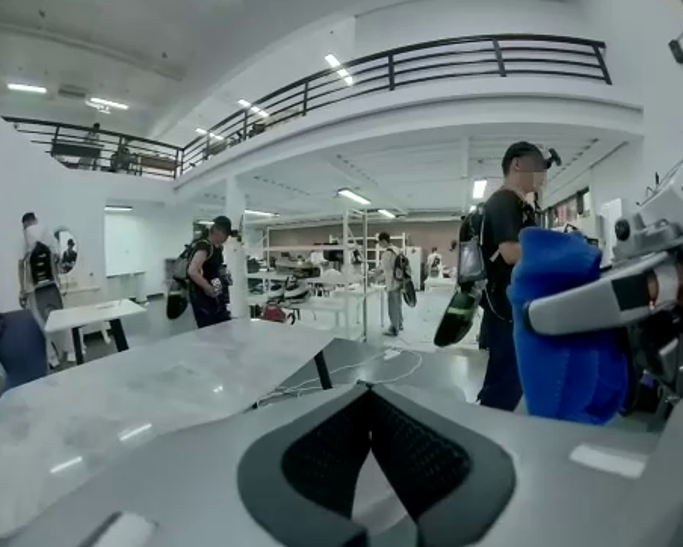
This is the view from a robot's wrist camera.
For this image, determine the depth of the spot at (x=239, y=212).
approx. 3.714 metres

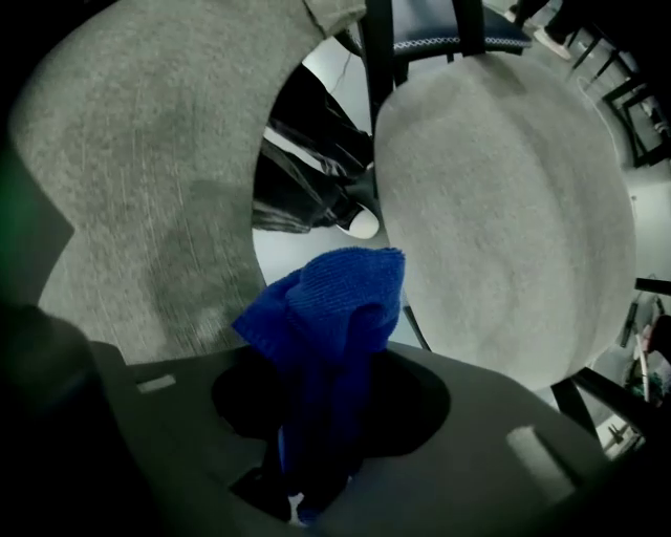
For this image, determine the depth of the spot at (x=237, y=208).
approx. 0.097 metres

